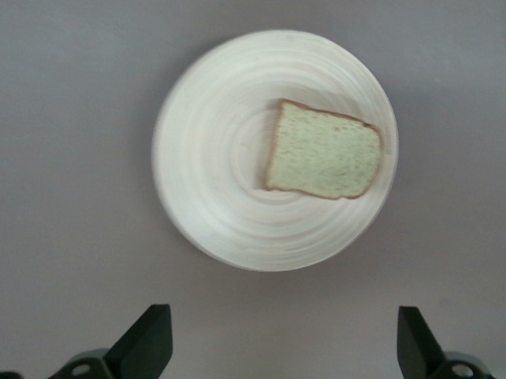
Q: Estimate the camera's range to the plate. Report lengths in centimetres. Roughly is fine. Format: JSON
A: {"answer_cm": 45}
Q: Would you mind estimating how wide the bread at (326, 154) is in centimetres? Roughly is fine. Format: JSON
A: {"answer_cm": 14}
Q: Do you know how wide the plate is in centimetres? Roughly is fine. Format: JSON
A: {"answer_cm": 30}
